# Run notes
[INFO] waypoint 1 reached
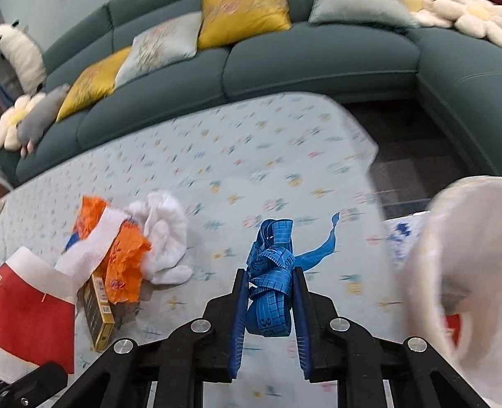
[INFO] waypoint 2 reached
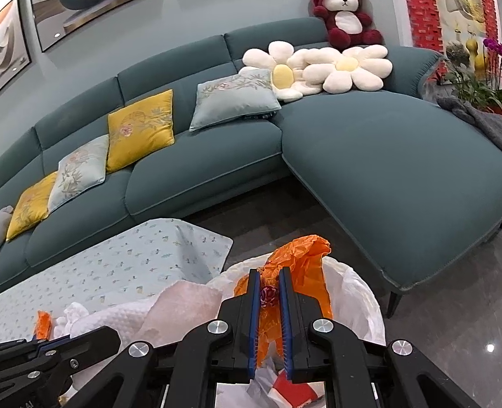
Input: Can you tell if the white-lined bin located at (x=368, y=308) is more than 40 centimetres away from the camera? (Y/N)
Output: N
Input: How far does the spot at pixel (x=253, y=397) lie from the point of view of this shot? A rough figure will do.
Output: 35 centimetres
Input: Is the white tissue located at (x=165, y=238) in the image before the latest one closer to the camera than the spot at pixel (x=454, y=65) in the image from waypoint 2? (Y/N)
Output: Y
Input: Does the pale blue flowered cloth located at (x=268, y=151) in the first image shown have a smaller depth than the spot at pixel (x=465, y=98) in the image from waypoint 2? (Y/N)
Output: Y
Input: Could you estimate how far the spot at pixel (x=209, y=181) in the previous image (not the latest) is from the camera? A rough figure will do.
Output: 33 centimetres
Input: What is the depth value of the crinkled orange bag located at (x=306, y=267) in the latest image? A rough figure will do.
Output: 13 centimetres
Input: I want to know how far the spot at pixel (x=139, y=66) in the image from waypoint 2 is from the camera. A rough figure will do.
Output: 131 centimetres
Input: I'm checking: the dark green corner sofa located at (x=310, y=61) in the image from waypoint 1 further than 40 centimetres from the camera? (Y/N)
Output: Y
